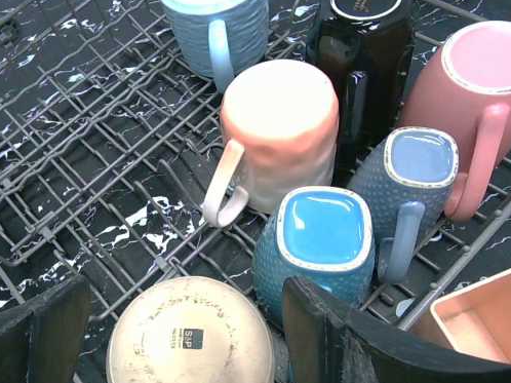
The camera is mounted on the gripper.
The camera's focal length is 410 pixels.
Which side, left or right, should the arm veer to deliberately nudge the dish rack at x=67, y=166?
Left
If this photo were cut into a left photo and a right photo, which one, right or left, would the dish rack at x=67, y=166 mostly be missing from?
Right
